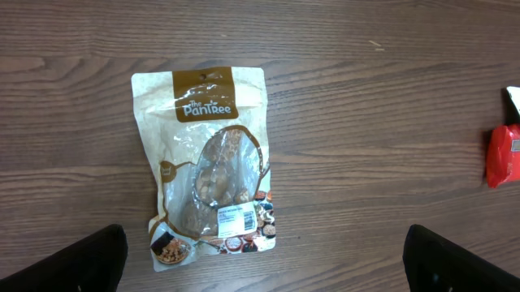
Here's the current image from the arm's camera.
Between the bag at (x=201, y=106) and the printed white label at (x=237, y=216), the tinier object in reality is the printed white label.
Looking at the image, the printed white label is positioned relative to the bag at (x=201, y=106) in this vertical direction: down.
